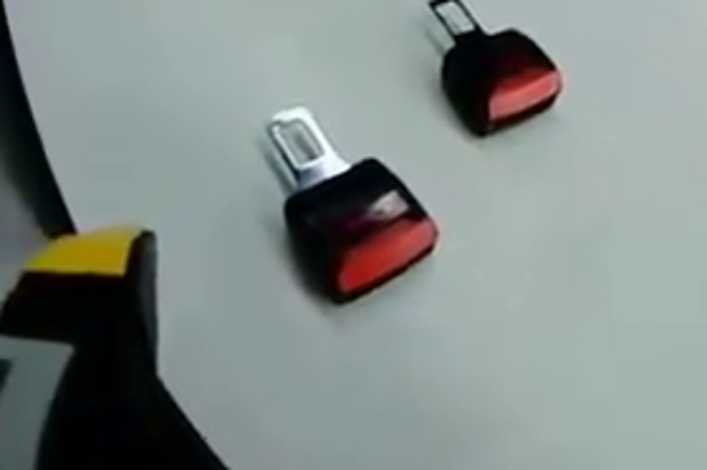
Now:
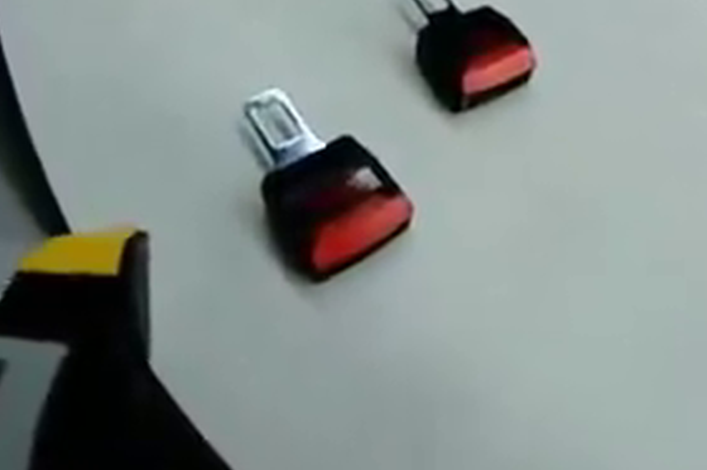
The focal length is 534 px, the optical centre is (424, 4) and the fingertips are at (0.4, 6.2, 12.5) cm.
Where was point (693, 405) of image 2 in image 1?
[697, 424]
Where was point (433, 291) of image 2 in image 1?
[454, 314]
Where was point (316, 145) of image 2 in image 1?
[341, 166]
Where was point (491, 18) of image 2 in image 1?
[517, 41]
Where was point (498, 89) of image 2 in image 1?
[524, 113]
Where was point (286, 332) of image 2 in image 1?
[305, 353]
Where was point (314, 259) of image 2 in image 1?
[338, 282]
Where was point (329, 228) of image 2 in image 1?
[353, 251]
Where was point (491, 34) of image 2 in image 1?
[517, 57]
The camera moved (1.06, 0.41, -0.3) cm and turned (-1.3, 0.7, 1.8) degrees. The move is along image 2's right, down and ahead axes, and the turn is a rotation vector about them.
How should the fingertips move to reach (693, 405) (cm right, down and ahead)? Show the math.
Match in image 1: (697, 424)
Lens distortion: too large to triangulate
Estimated depth ≈ 16.1 cm
Right of the camera ≈ 11.7 cm
Down from the camera ≈ 17.5 cm
Offset = (right, down, depth) - fingertips = (11.7, 17.5, 16.1) - (0.4, 6.2, 12.5) = (11.3, 11.3, 3.6) cm
Would closing now pinch that exact spot? no
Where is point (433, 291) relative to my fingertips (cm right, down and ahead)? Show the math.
Match in image 1: (454, 314)
Lens distortion: too large to triangulate
Estimated depth ≈ 19.6 cm
Right of the camera ≈ 0.3 cm
Down from the camera ≈ 11.8 cm
Offset = (right, down, depth) - fingertips = (0.3, 11.8, 19.6) - (0.4, 6.2, 12.5) = (-0.1, 5.6, 7.1) cm
Would closing now pinch that exact spot? no
